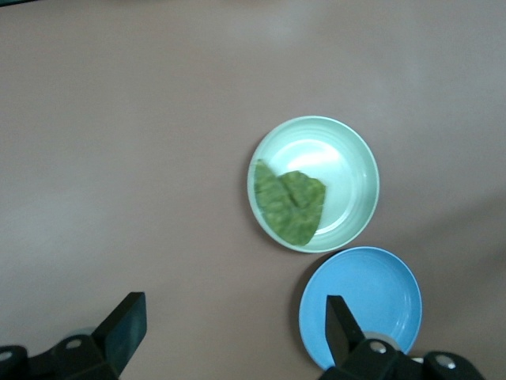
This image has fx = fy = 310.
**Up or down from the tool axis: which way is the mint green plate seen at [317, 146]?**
Up

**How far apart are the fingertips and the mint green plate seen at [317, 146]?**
About 36.3 centimetres

